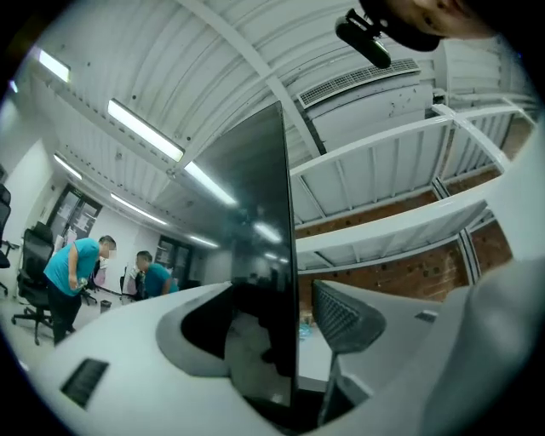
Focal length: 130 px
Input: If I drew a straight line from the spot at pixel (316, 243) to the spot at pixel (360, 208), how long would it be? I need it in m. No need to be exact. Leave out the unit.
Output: 0.75
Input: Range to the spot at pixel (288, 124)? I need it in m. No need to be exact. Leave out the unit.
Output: 1.28
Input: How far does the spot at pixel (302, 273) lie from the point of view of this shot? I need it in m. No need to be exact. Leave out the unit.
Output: 0.97
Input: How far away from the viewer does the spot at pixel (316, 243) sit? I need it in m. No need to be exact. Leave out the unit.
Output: 0.42
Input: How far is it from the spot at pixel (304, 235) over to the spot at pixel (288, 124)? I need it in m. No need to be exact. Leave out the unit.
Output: 1.25
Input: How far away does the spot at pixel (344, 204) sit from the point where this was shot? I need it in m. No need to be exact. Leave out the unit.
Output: 0.91
